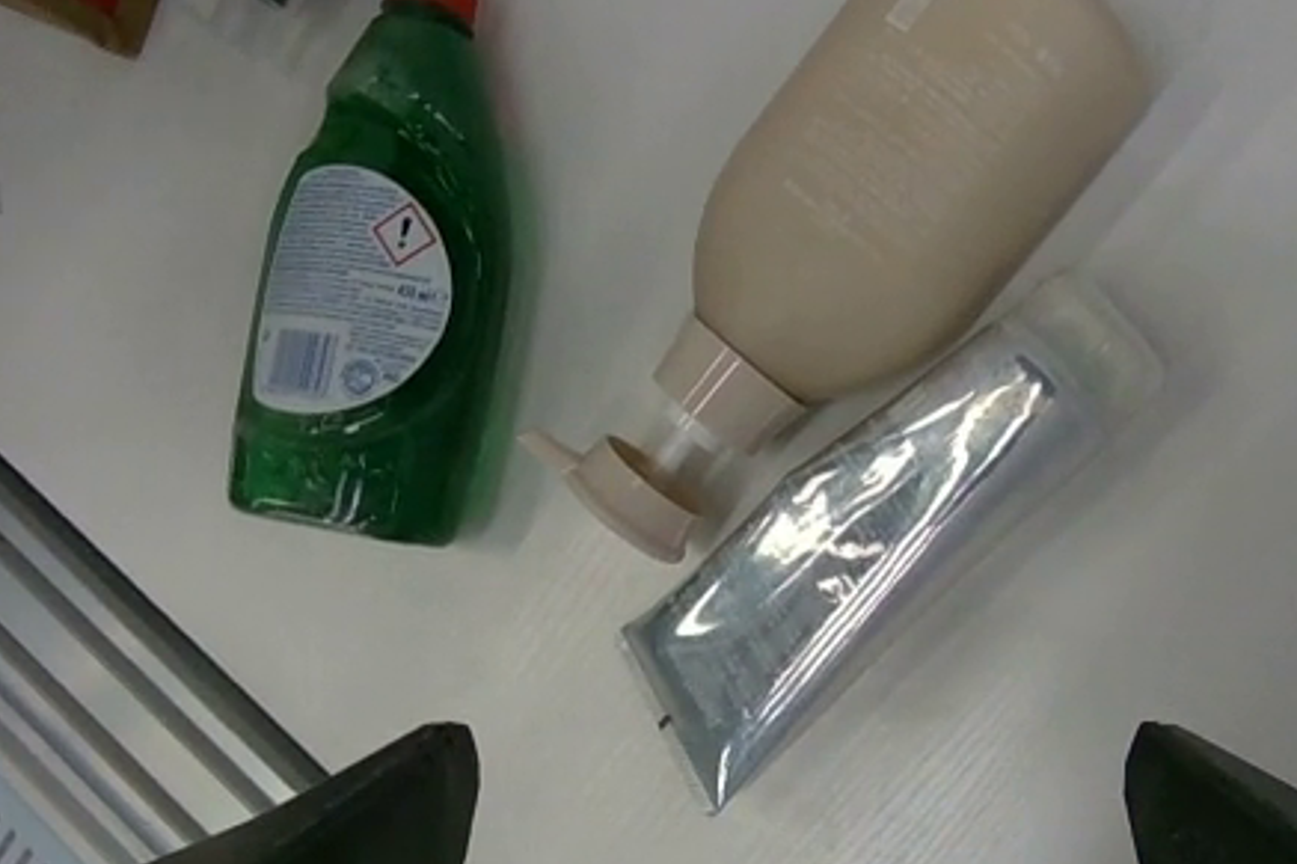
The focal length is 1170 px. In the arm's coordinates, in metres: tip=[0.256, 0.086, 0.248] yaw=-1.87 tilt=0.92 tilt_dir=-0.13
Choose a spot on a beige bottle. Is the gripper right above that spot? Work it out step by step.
Beige bottle: pixel (954, 111)
Where the gripper would land: (970, 679)
Error right in the picture ≈ 0.004 m
Error up in the picture ≈ 0.160 m
Picture right, in the arm's axes = (cos(yaw), sin(yaw)) = (cos(-1.87), sin(-1.87)) = (-0.295, -0.956)
Picture up, in the arm's axes = (-sin(yaw), cos(yaw)) = (0.956, -0.295)
Move = error right * picture right + error up * picture up = 0.004 * (-0.295, -0.956) + 0.160 * (0.956, -0.295) = (0.152, -0.051) m
New position = tip + move = (0.256, 0.086) + (0.152, -0.051) = (0.408, 0.035) m
Distance to move = sqrt(0.152^2 + (-0.051)^2) = 0.160 m
Lined up (within 0.02 m)? 0.160 >= 0.02, so no
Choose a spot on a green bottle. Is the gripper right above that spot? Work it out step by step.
Green bottle: pixel (378, 319)
Where the gripper would land: (970, 679)
Error right in the picture ≈ -0.186 m
Error up in the picture ≈ 0.120 m
Picture right, in the arm's axes = (cos(yaw), sin(yaw)) = (cos(-1.87), sin(-1.87)) = (-0.295, -0.956)
Picture up, in the arm's axes = (-sin(yaw), cos(yaw)) = (0.956, -0.295)
Move = error right * picture right + error up * picture up = -0.186 * (-0.295, -0.956) + 0.120 * (0.956, -0.295) = (0.170, 0.142) m
New position = tip + move = (0.256, 0.086) + (0.170, 0.142) = (0.426, 0.228) m
Distance to move = sqrt(0.170^2 + 0.142^2) = 0.222 m
Lined up (within 0.02 m)? 0.222 >= 0.02, so no
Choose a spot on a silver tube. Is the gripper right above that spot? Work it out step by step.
Silver tube: pixel (868, 529)
Where the gripper would land: (970, 679)
Error right in the picture ≈ -0.027 m
Error up in the picture ≈ 0.046 m
Picture right, in the arm's axes = (cos(yaw), sin(yaw)) = (cos(-1.87), sin(-1.87)) = (-0.295, -0.956)
Picture up, in the arm's axes = (-sin(yaw), cos(yaw)) = (0.956, -0.295)
Move = error right * picture right + error up * picture up = -0.027 * (-0.295, -0.956) + 0.046 * (0.956, -0.295) = (0.052, 0.012) m
New position = tip + move = (0.256, 0.086) + (0.052, 0.012) = (0.308, 0.098) m
Distance to move = sqrt(0.052^2 + 0.012^2) = 0.053 m
Lined up (within 0.02 m)? 0.053 >= 0.02, so no
